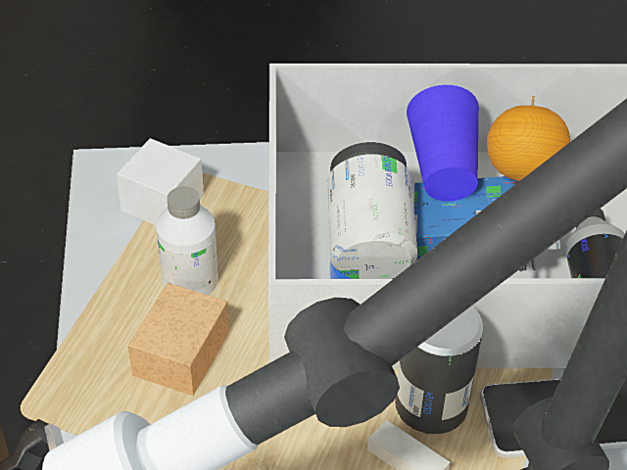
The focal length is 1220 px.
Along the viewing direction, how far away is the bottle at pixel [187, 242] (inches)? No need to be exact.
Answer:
44
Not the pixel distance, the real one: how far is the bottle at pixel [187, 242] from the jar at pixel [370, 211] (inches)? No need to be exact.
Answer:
7
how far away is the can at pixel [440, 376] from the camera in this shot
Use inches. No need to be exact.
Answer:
40
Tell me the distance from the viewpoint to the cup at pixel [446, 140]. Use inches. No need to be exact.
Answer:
46
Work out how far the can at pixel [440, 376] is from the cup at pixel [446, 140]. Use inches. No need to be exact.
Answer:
10
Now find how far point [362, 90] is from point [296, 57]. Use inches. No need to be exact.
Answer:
51
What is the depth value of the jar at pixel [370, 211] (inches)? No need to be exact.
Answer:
44
